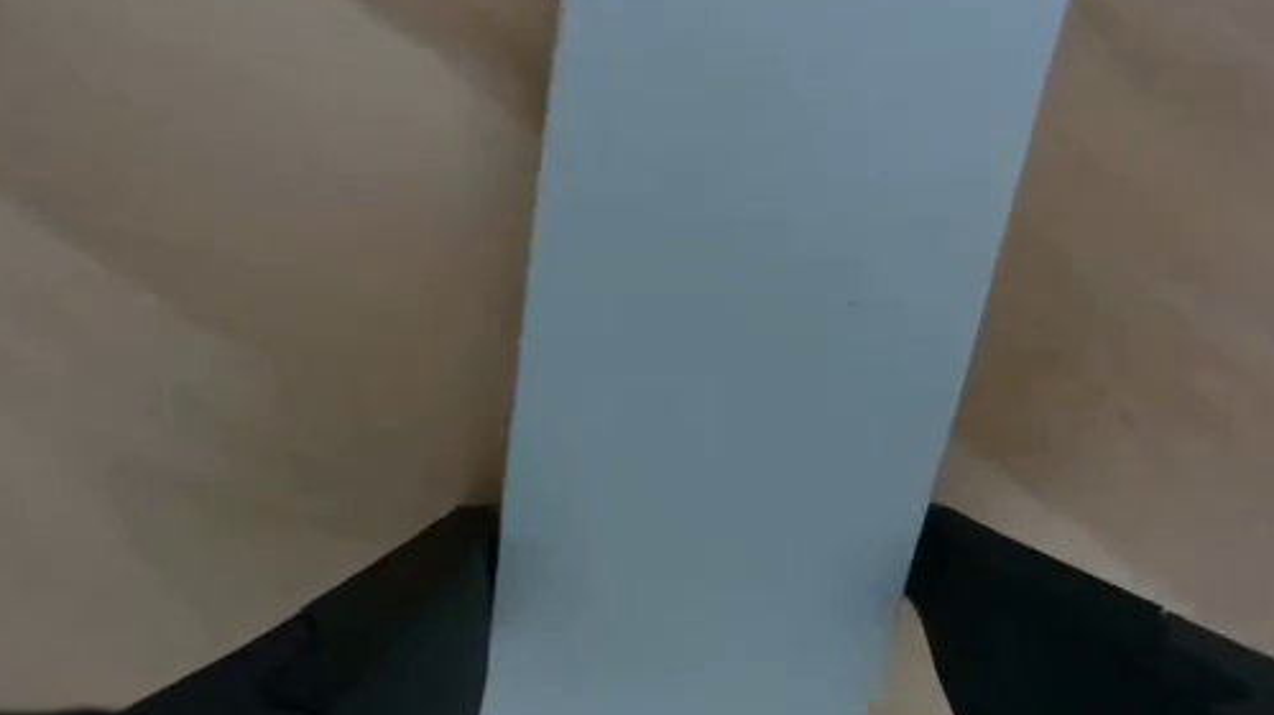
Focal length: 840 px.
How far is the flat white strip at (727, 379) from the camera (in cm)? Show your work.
Physical size: about 4.9 cm
Endpoints: (519, 355), (955, 406)
Size in pixels = sqrt((955 - 519)^2 + (406 - 355)^2) = 439 px
Depth = focal length * physical size / size in pixels = 840 * 4.9 / 439 = 9.4 cm
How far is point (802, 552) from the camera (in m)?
0.098
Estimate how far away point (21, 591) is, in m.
0.113
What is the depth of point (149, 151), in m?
0.095
